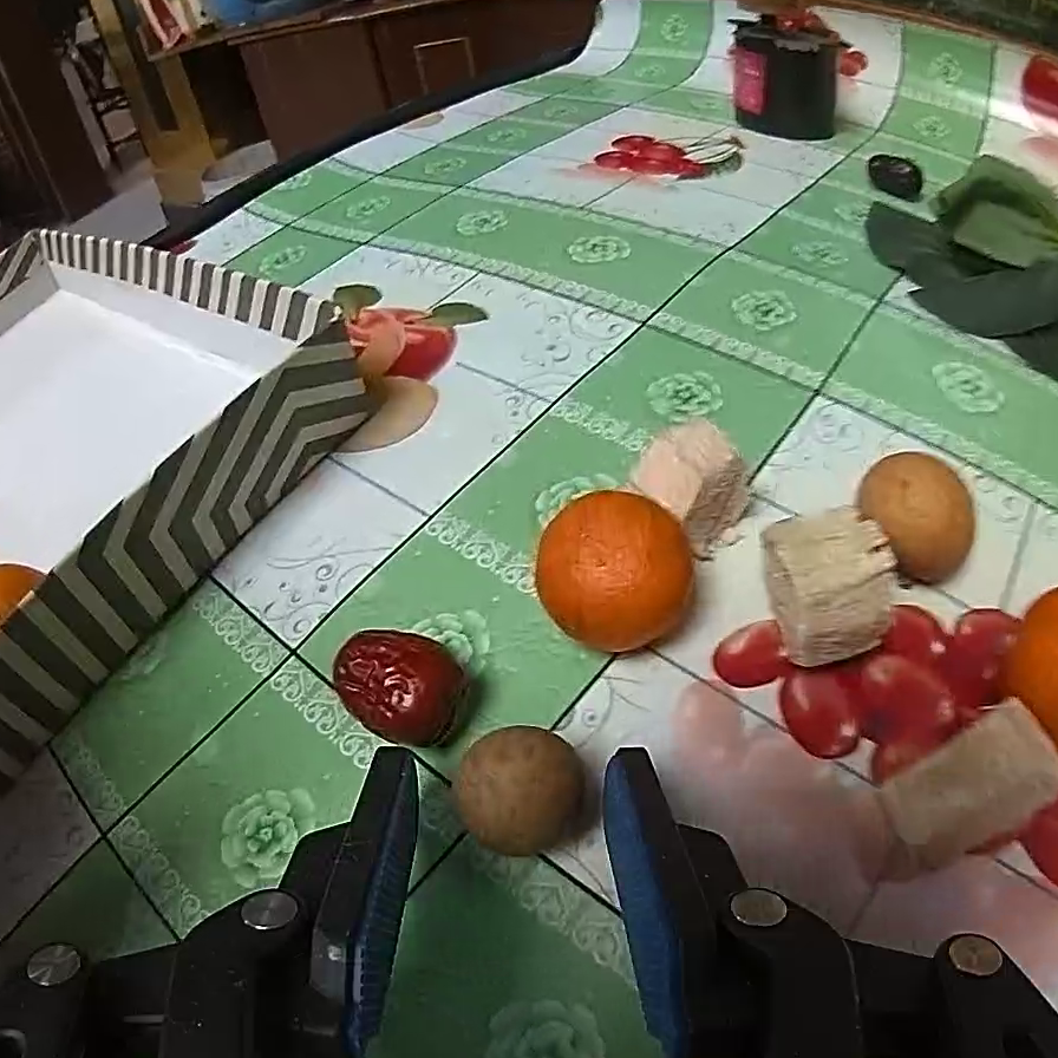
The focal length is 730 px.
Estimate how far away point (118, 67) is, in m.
1.551
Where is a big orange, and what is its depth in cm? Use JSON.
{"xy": [614, 570], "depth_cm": 12.9}
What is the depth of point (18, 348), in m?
0.261
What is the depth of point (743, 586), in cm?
15.0
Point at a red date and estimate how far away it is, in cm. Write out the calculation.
Pixel: (402, 688)
Opposite edges: (337, 653), (462, 715)
Apparent span = √((462 - 337)² + (715 - 653)²) = 140 px
Actual span ≈ 2.7 cm
Distance = focal length × actual span / apparent span = 730 × 2.7 / 140 = 14.1 cm
